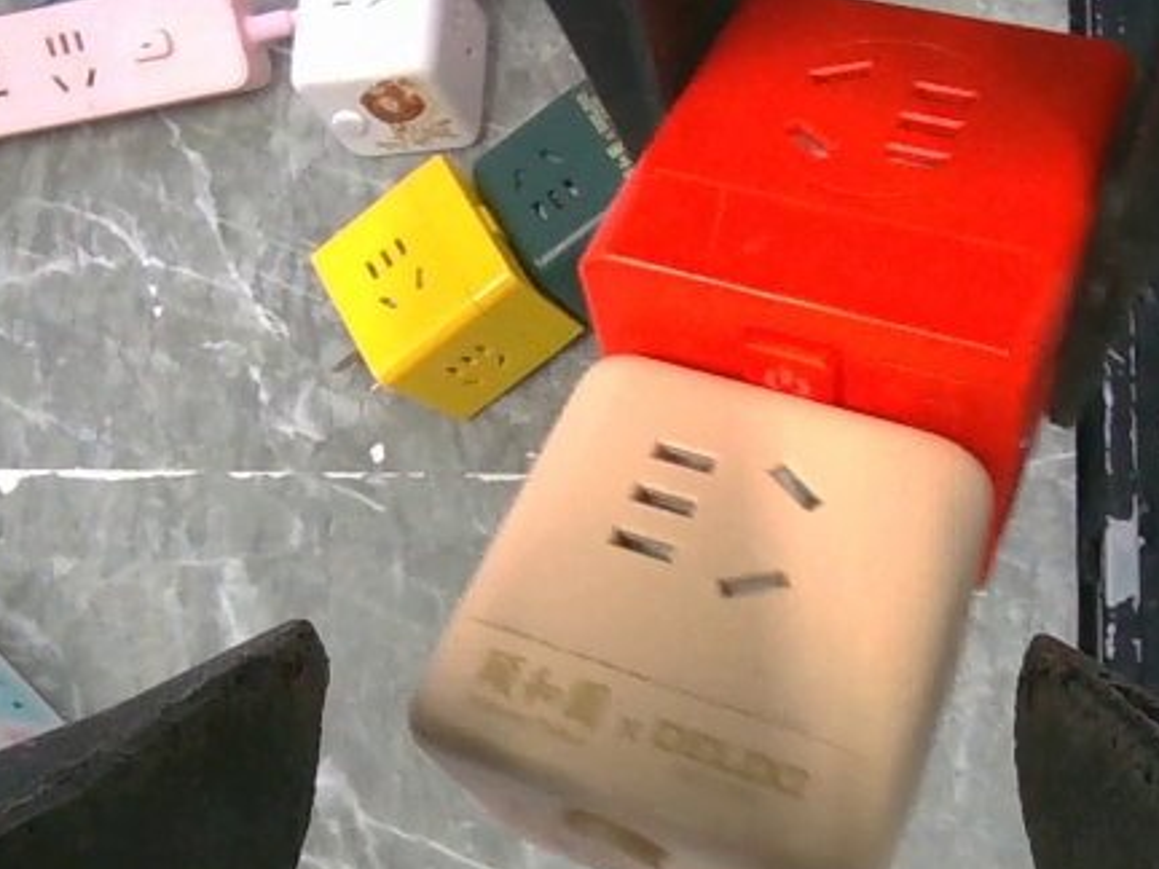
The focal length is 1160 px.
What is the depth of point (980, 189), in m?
0.145
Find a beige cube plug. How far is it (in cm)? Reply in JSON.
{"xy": [706, 636], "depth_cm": 13.2}
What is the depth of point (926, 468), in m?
0.139
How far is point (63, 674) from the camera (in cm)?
44.1
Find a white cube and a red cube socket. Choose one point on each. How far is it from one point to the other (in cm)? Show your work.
White cube: at (384, 44), depth: about 41.4 cm
Red cube socket: at (854, 205), depth: about 14.6 cm
Offset across the image: about 18.9 cm
Depth offset = 41.4 - 14.6 = 26.8 cm
Total distance = sqrt(offset across the image^2 + depth offset^2) = sqrt(18.9^2 + 26.8^2) = 32.8 cm
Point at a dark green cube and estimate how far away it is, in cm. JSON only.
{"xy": [554, 178], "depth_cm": 38.7}
